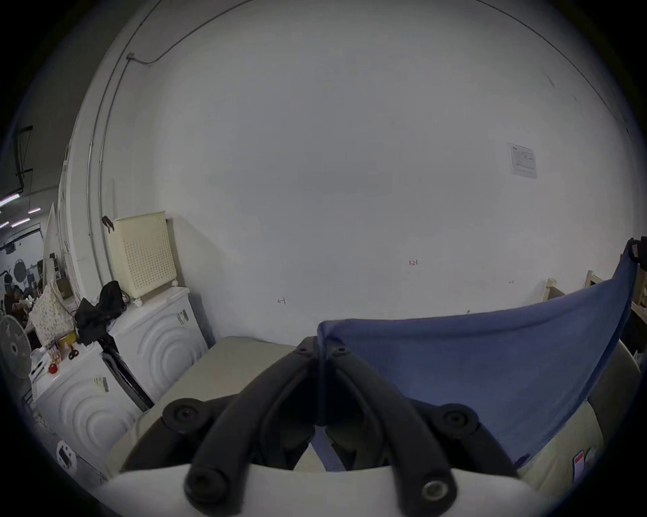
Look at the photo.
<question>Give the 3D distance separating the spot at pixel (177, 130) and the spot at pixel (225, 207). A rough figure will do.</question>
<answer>about 0.74 m</answer>
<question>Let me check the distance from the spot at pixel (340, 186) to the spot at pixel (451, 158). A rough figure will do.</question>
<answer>about 0.51 m</answer>
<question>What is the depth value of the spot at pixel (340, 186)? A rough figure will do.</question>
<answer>about 0.76 m</answer>
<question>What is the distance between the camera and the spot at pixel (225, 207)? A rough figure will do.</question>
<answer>about 0.89 m</answer>
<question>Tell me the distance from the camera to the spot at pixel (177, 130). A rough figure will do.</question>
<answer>about 0.82 m</answer>
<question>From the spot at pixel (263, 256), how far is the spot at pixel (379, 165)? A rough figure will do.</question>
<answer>about 0.68 m</answer>
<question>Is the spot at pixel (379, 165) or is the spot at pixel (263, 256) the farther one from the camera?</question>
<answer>the spot at pixel (263, 256)</answer>
